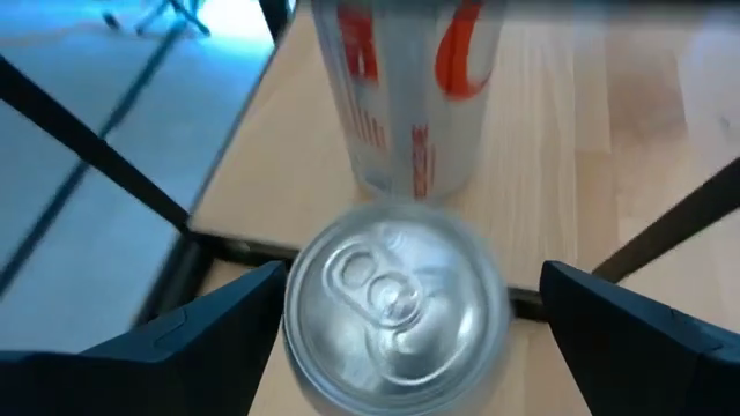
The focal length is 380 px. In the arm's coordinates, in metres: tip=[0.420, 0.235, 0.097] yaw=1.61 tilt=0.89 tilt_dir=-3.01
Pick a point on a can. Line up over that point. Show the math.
Can: at (397, 318)
Spot straight below the gripper: (408, 277)
Error right in the image ≈ -0.003 m
Error up in the image ≈ -0.016 m
Image right, in the arm's axes = (cos(yaw), sin(yaw)) = (cos(1.61), sin(1.61)) = (-0.039, 0.999)
Image up, in the arm's axes = (-sin(yaw), cos(yaw)) = (-0.999, -0.039)
Move = error right × image right + error up × image up = -0.003 × (-0.039, 0.999) + (-0.016) × (-0.999, -0.039) = (0.016, -0.002) m
Goal = tip + move = (0.420, 0.235) + (0.016, -0.002) = (0.436, 0.233) m
Length of the move = √(0.016² + (-0.002)²) = 0.016 m
Lined up before moving (within 0.02 m)? 0.016 < 0.02, so yes
